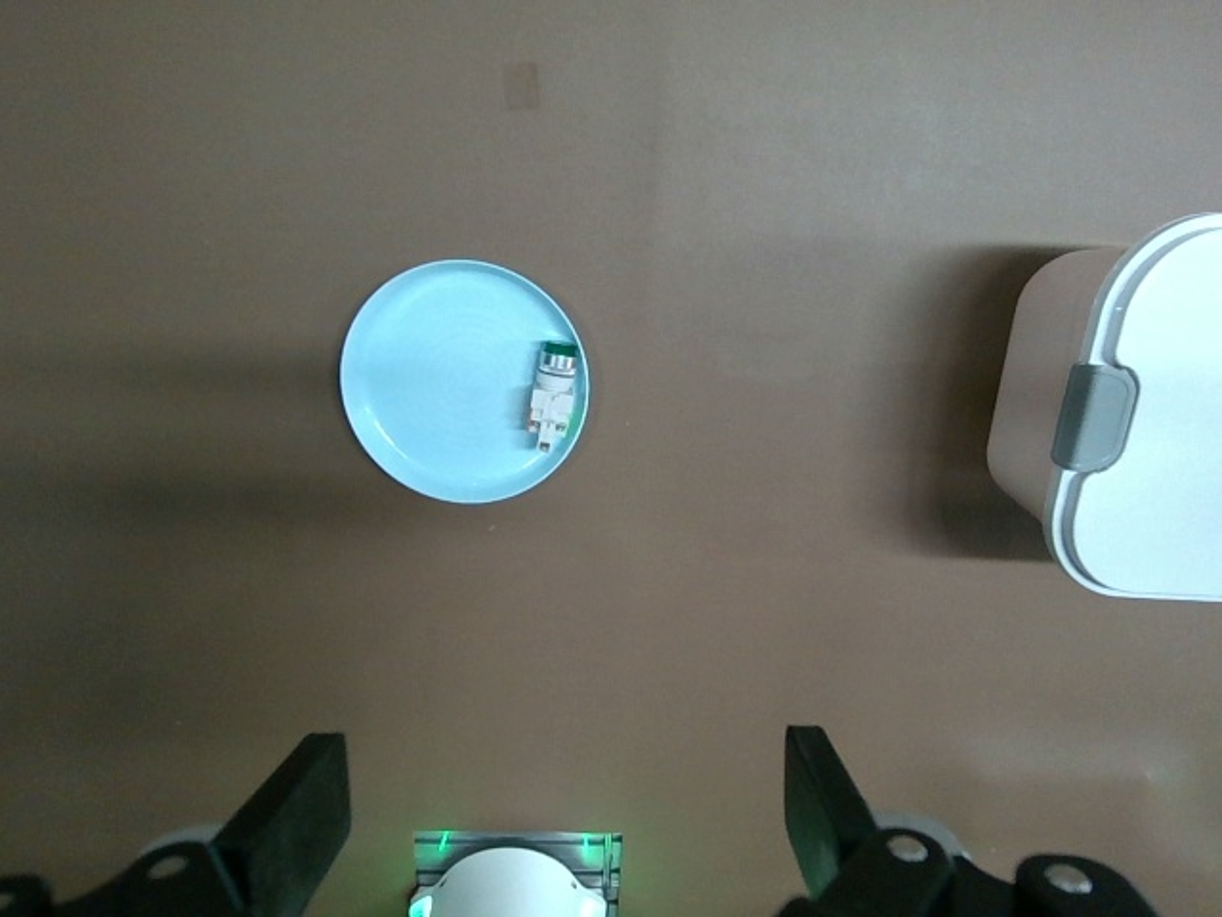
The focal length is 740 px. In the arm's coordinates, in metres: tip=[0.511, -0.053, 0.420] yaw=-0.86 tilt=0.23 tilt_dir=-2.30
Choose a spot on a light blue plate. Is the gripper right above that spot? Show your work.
Light blue plate: at (440, 362)
Where the gripper would land: (586, 380)
Error right in the picture ~ -0.111 m
Error up in the picture ~ 0.015 m
Picture right, in the arm's axes = (cos(yaw), sin(yaw)) = (cos(-0.86), sin(-0.86)) = (0.652, -0.758)
Picture up, in the arm's axes = (-sin(yaw), cos(yaw)) = (0.758, 0.652)
Move = error right * picture right + error up * picture up = -0.111 * (0.652, -0.758) + 0.015 * (0.758, 0.652) = (-0.061, 0.094) m
Goal = tip + move = (0.511, -0.053) + (-0.061, 0.094) = (0.450, 0.041) m
Length of the move = sqrt((-0.061)**2 + 0.094**2) = 0.112 m
Lined up (within 0.02 m)? 0.112 >= 0.02, so no
